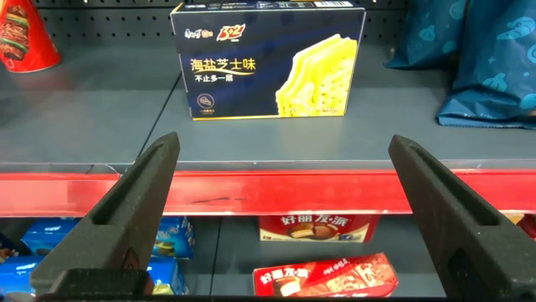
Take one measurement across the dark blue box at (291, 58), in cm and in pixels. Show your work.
True size ≈ 17.7 cm
Edge pixels: (179, 62), (355, 57)
Size in the image = √((355 - 179)² + (62 - 57)²) = 176 px
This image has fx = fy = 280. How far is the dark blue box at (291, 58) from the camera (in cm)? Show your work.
Depth = focal length · true size / size in the image = 280 · 17.7 / 176 = 28.2 cm
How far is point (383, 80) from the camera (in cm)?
36.9
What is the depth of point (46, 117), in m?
0.301
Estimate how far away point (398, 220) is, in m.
0.637
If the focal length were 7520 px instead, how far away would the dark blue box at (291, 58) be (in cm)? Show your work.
Depth = focal length · true size / size in the image = 7520 · 17.7 / 176 = 756.3 cm
